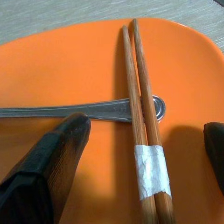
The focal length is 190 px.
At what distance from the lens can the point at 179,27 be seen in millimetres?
151

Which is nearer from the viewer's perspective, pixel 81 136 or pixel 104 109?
pixel 81 136

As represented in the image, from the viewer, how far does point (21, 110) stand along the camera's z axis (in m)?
0.130

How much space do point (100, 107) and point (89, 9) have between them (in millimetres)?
154

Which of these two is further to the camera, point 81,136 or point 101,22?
point 101,22

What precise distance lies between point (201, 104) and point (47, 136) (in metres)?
0.088

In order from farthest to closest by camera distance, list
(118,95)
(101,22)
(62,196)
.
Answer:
(101,22) → (118,95) → (62,196)

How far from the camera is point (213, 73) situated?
0.397 ft

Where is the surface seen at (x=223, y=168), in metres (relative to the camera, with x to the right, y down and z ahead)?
(0.047, 0.024, 0.076)

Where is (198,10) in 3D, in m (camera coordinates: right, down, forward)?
(0.090, -0.105, 0.188)

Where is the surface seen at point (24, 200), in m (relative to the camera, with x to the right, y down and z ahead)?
(-0.026, 0.027, 0.059)

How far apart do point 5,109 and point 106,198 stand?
9.1 centimetres

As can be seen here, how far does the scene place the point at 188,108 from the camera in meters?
0.112

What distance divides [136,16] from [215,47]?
10.0 cm

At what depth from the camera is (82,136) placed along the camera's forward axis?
0.095m

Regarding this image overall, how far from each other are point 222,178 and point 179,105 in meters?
0.050

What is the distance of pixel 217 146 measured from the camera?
81 mm

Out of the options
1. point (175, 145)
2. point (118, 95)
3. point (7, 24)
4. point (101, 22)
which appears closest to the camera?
point (175, 145)

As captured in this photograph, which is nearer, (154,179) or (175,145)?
(154,179)

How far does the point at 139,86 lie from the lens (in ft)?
0.371

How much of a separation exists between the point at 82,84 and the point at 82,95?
0.033 ft

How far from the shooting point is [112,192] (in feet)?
0.312

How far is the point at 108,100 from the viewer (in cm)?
13.1
